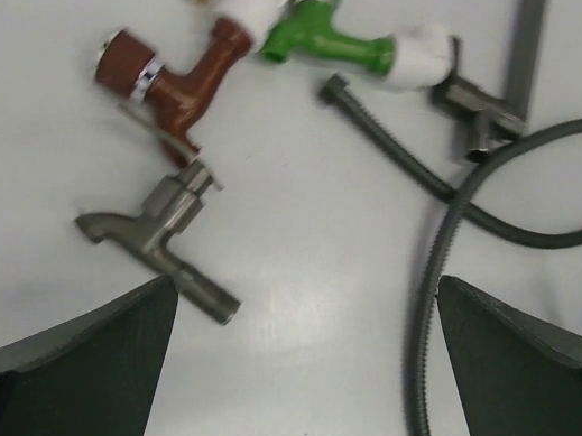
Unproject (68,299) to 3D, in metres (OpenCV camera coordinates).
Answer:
(-0.129, 0.048, 0.259)

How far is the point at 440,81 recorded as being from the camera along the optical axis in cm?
34.7

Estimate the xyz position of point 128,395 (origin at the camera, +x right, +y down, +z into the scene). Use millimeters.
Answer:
(-43, 47, 115)

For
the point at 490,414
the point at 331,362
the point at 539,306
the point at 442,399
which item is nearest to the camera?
the point at 490,414

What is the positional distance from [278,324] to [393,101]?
197mm

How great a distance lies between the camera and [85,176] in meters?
0.274

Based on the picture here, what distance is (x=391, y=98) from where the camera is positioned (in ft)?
1.157

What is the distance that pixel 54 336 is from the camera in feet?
0.315

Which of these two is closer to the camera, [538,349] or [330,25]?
[538,349]

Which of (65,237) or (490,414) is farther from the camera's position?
(65,237)

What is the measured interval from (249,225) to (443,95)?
0.187 m

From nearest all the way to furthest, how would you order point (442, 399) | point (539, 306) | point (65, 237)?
point (65, 237) < point (442, 399) < point (539, 306)

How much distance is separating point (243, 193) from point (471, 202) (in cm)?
18.3

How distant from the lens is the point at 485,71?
389 mm

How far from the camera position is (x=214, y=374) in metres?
0.276

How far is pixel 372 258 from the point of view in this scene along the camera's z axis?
32.3cm

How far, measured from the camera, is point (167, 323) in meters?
0.145

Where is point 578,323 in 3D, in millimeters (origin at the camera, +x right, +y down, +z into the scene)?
(255, 93, 373)

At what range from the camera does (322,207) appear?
318 millimetres

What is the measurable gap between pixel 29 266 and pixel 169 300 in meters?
0.151

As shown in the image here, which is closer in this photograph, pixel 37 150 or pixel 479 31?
pixel 37 150

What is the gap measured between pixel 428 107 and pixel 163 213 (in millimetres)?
233

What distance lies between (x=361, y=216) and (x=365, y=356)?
101 millimetres
